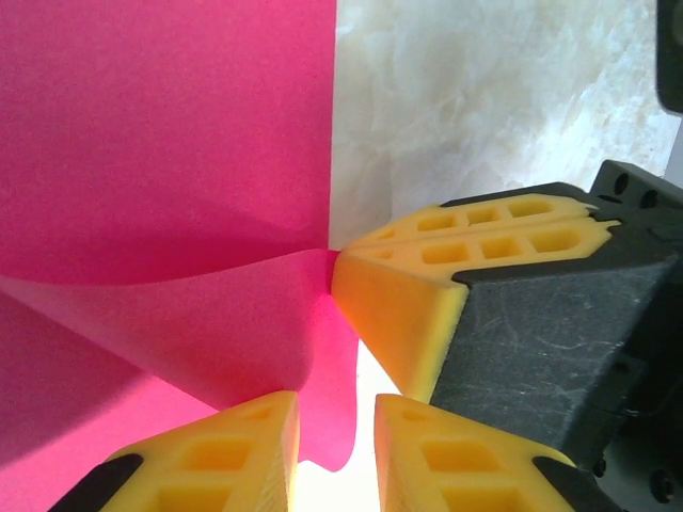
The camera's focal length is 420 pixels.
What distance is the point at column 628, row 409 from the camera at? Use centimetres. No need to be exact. 9 centimetres
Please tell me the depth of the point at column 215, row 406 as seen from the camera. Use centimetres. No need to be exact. 11 centimetres
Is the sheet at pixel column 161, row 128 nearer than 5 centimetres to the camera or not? no
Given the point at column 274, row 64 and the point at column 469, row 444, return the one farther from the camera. the point at column 274, row 64
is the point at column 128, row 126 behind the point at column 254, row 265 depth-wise no
